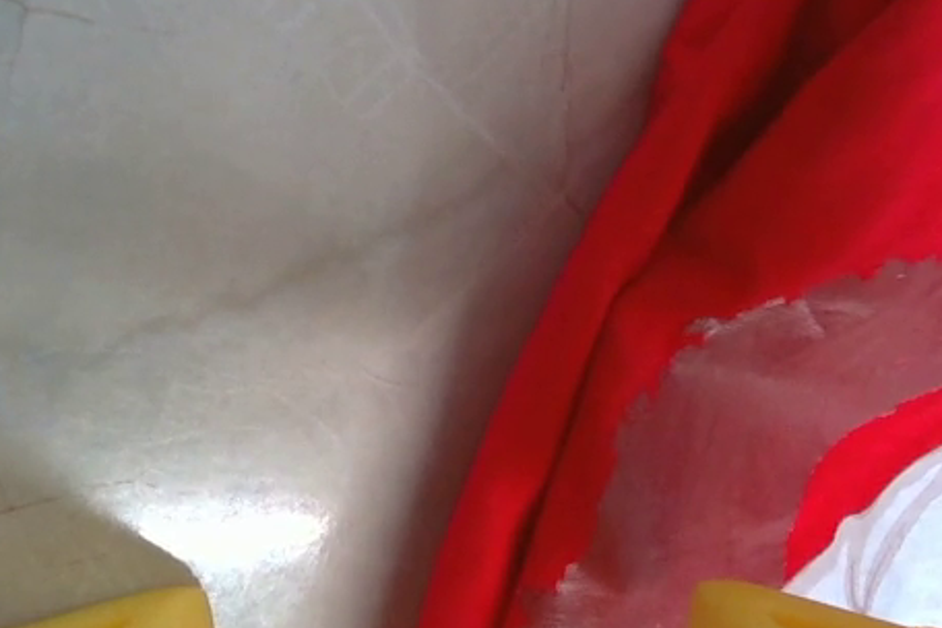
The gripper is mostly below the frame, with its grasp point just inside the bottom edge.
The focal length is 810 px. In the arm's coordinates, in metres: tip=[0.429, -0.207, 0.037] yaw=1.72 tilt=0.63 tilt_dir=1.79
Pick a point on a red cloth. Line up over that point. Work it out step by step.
Red cloth: pixel (872, 89)
Spot straight below the gripper: (415, 593)
Error right in the picture ≈ 0.047 m
Error up in the picture ≈ 0.058 m
Picture right, in the arm's axes = (cos(yaw), sin(yaw)) = (cos(1.72), sin(1.72)) = (-0.149, 0.989)
Picture up, in the arm's axes = (-sin(yaw), cos(yaw)) = (-0.989, -0.149)
Move = error right × picture right + error up × picture up = 0.047 × (-0.149, 0.989) + 0.058 × (-0.989, -0.149) = (-0.064, 0.038) m
Target = tip + move = (0.429, -0.207) + (-0.064, 0.038) = (0.365, -0.169) m
Length of the move = √((-0.064)² + 0.038²) = 0.074 m
Lined up before moving (within 0.02 m)? 0.074 ≥ 0.02, so no
